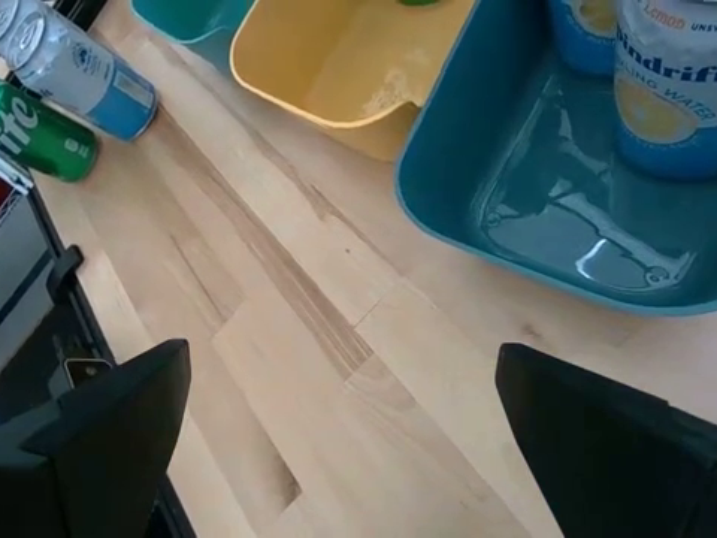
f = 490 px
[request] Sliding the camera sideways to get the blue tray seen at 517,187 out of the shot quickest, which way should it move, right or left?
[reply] left
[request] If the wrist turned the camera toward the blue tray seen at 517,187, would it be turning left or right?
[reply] right
